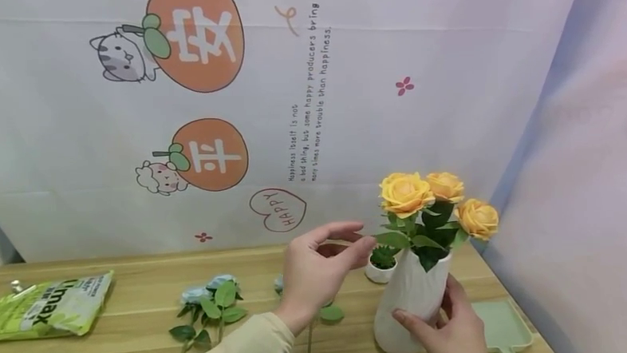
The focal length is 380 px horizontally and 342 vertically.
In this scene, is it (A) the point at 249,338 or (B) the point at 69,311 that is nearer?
(A) the point at 249,338

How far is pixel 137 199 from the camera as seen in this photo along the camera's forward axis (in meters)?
0.689

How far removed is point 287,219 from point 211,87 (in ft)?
1.102

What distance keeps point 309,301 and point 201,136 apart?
358mm

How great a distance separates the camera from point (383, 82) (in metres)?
0.617

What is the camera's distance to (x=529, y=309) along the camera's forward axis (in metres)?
0.710

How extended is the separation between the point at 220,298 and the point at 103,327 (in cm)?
19.9

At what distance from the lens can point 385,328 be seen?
561mm

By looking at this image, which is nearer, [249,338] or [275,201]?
[249,338]

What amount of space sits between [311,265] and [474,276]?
504 mm

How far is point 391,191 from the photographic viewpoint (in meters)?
0.419

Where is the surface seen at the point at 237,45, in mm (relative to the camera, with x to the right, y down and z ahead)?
(-105, -199, 539)

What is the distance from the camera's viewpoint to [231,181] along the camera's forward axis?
689 mm

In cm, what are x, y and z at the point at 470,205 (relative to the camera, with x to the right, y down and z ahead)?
(18.2, 3.8, 44.0)

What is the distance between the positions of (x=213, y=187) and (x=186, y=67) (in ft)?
0.787

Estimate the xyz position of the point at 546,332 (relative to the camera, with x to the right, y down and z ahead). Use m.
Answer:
(0.420, 0.312, 0.666)

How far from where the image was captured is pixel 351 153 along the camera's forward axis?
686mm

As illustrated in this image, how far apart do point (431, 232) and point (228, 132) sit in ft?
1.183

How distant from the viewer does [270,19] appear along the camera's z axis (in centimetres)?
52.6

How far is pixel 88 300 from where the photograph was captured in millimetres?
635
